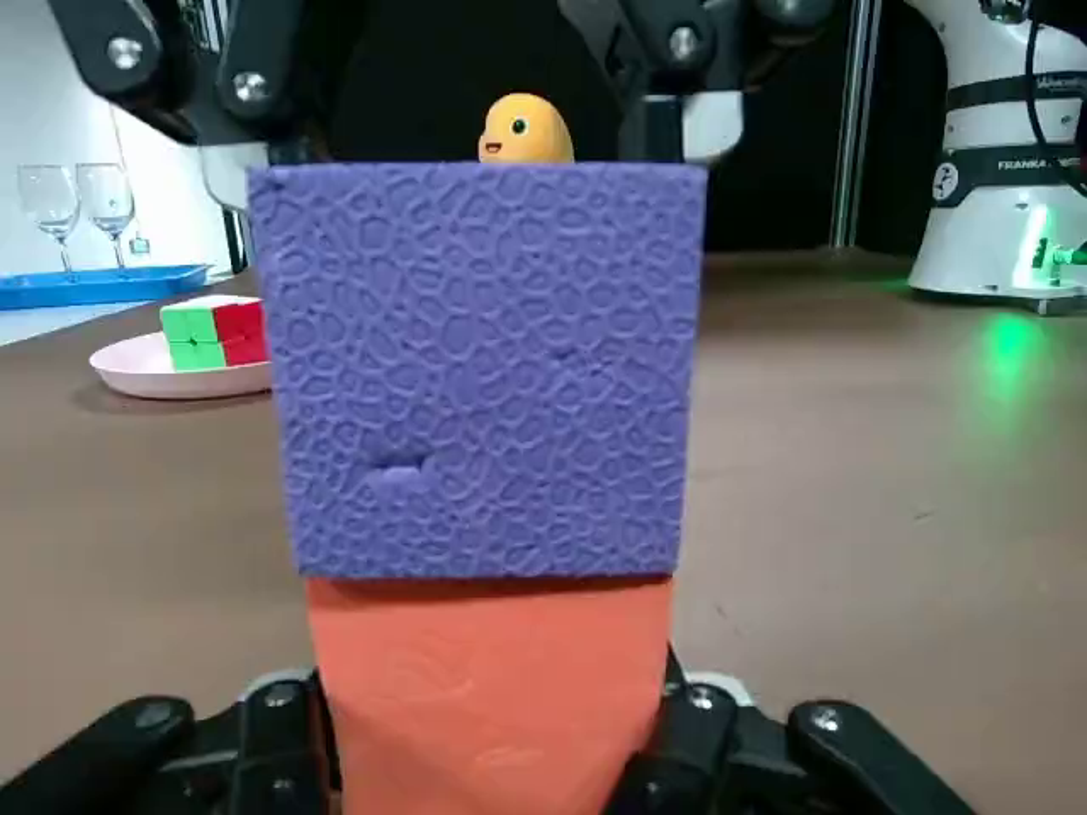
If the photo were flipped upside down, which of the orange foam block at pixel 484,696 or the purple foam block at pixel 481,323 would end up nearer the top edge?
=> the orange foam block
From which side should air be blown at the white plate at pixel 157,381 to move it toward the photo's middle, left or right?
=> left
